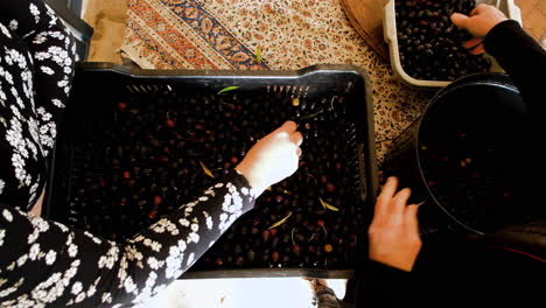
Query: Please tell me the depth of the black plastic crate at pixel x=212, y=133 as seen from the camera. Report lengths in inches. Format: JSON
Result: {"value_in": 30.5}
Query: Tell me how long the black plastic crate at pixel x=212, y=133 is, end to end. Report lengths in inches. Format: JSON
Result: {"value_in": 21.7}
